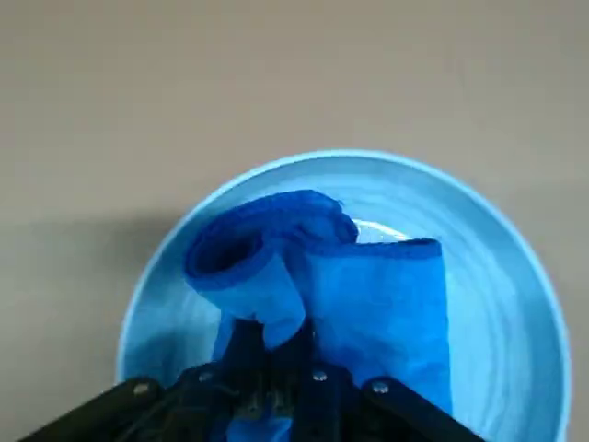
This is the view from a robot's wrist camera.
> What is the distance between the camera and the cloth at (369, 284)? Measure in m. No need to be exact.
0.13 metres
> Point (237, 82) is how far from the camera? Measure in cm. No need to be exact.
18 centimetres
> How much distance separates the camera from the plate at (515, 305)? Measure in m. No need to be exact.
0.17 metres
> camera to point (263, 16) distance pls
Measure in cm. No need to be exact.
18 centimetres
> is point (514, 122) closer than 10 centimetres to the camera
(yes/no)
no
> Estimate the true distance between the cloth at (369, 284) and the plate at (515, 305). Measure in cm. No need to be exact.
9 centimetres
